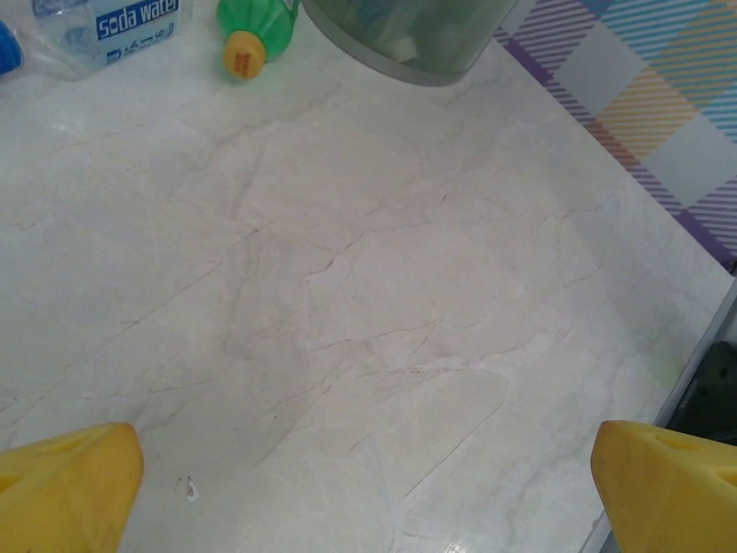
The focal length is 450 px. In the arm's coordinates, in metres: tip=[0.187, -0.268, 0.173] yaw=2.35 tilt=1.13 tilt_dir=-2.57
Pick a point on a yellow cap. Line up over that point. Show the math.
Yellow cap: pixel (244, 54)
Going straight down, the gripper lands at: (233, 535)
Offset right in the picture ~ -0.050 m (measured in the arm's xy plane; from this camera angle, the point appears right of the landing spot)
Offset up in the picture ~ 0.301 m
Picture right, in the arm's axes = (cos(yaw), sin(yaw)) = (cos(2.35), sin(2.35)) = (-0.703, 0.711)
Picture up, in the arm's axes = (-sin(yaw), cos(yaw)) = (-0.711, -0.703)
Move = offset right * picture right + offset up * picture up = -0.050 * (-0.703, 0.711) + 0.301 * (-0.711, -0.703) = (-0.179, -0.247) m
New position = tip + move = (0.187, -0.268) + (-0.179, -0.247) = (0.008, -0.515) m
Length of the move = sqrt((-0.179)**2 + (-0.247)**2) = 0.305 m
Lined up to begin with (within 0.02 m)? 0.305 >= 0.02, so no
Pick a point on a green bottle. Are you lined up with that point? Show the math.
Green bottle: pixel (257, 28)
Going straight down, the gripper lands at: (233, 535)
Offset right in the picture ~ -0.046 m (measured in the arm's xy plane; from this camera angle, the point appears right of the landing spot)
Offset up in the picture ~ 0.326 m
Picture right, in the arm's axes = (cos(yaw), sin(yaw)) = (cos(2.35), sin(2.35)) = (-0.703, 0.711)
Picture up, in the arm's axes = (-sin(yaw), cos(yaw)) = (-0.711, -0.703)
Move = offset right * picture right + offset up * picture up = -0.046 * (-0.703, 0.711) + 0.326 * (-0.711, -0.703) = (-0.199, -0.262) m
New position = tip + move = (0.187, -0.268) + (-0.199, -0.262) = (-0.012, -0.530) m
Length of the move = sqrt((-0.199)**2 + (-0.262)**2) = 0.329 m
Lined up (within 0.02 m)? 0.329 >= 0.02, so no
